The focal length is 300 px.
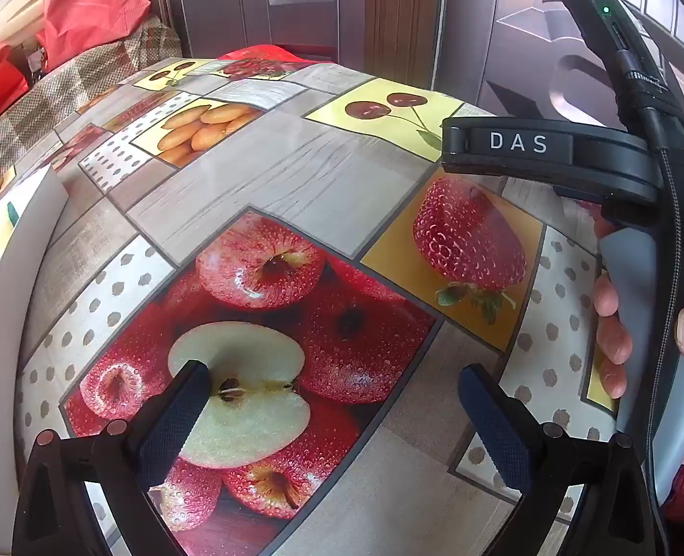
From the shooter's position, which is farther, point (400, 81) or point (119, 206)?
point (400, 81)

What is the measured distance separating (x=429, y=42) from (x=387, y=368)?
417mm

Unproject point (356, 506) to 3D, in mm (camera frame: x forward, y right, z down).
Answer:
(82, 6, 80)

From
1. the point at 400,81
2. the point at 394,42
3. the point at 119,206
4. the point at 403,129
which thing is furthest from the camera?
the point at 400,81

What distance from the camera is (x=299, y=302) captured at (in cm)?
12.8

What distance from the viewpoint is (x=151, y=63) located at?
451 millimetres

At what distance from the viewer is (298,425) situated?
0.324 ft

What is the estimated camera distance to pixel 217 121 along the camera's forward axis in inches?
9.00

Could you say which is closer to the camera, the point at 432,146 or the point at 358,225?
the point at 358,225

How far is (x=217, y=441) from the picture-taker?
0.093 m

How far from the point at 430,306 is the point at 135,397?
0.137 metres

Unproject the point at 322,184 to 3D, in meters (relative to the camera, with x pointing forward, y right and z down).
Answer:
(0.171, -0.011, -0.056)

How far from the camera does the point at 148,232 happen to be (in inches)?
6.06

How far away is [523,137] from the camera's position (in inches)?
2.99

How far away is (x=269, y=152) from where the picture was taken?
194 millimetres

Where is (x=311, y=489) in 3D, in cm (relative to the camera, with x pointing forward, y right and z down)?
(8.5, -1.0, 7.4)

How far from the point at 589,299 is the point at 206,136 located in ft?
0.995

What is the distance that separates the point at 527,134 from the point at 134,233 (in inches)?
8.15

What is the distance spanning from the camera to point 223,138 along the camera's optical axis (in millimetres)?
211

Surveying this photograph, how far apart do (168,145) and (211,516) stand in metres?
0.270

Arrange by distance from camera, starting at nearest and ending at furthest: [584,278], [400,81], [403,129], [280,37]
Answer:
[584,278] → [403,129] → [400,81] → [280,37]

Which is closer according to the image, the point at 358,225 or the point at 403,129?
the point at 358,225

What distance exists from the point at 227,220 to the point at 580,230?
9.15 inches
